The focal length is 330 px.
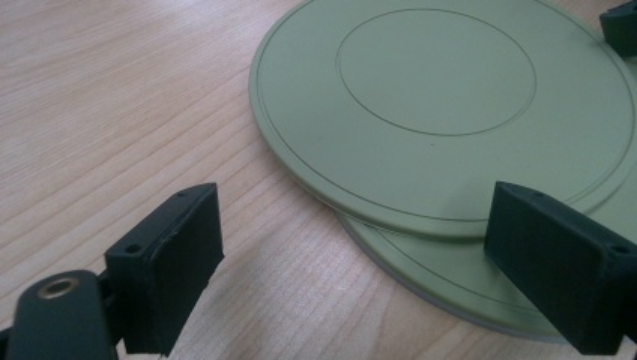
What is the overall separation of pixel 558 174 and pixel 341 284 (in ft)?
0.276

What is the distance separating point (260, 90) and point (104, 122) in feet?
0.251

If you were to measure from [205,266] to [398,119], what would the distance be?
0.291 feet

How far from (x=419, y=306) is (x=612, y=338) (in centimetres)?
4.9

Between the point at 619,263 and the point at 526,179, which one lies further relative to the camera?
the point at 526,179

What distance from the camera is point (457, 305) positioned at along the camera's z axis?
96 millimetres

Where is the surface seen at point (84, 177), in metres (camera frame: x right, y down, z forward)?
(-0.096, -0.001, 0.133)

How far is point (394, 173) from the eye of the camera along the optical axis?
0.380 ft

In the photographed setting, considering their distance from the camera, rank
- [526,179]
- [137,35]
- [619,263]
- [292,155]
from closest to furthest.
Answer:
[619,263], [526,179], [292,155], [137,35]

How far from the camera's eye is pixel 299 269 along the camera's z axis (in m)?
0.111

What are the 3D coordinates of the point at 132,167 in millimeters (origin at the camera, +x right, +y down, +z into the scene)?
(-77, -5, 136)

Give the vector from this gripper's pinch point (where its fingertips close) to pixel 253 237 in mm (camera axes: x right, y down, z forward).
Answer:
(-34, 14, 5)

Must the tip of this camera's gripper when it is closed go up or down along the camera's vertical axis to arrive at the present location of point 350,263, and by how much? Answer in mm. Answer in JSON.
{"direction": "down", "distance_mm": 22}

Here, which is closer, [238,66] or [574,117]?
[574,117]

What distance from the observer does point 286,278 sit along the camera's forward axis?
109mm

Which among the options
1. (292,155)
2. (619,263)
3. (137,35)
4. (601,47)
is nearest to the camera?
(619,263)

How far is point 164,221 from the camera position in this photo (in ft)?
0.233

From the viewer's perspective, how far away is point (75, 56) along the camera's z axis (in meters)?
0.177

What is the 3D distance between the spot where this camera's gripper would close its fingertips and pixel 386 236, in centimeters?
1.8

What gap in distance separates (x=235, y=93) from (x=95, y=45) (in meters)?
0.095

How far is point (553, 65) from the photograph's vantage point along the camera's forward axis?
0.457 feet

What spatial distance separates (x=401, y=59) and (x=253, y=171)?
0.083 meters

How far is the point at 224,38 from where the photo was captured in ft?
0.596

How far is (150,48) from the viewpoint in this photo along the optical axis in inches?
7.03

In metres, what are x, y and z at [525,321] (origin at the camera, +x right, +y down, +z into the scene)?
(0.054, 0.037, 0.084)

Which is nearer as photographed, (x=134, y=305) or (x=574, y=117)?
(x=134, y=305)

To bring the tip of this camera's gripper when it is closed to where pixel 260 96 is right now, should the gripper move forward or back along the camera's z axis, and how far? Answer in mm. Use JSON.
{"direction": "forward", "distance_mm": 25}
